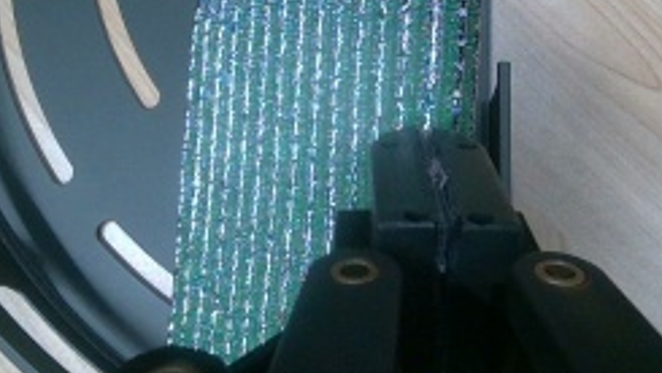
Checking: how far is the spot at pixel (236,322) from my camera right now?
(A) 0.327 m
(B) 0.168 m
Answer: (B)
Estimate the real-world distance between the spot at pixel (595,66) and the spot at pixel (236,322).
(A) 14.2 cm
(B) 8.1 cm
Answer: (A)
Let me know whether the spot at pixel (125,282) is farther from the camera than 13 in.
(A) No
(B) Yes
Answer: (A)
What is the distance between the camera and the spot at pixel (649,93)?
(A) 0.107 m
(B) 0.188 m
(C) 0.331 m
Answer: (B)
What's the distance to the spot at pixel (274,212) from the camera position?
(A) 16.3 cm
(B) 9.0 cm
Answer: (A)
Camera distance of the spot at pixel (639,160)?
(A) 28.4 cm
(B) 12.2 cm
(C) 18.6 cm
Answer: (C)
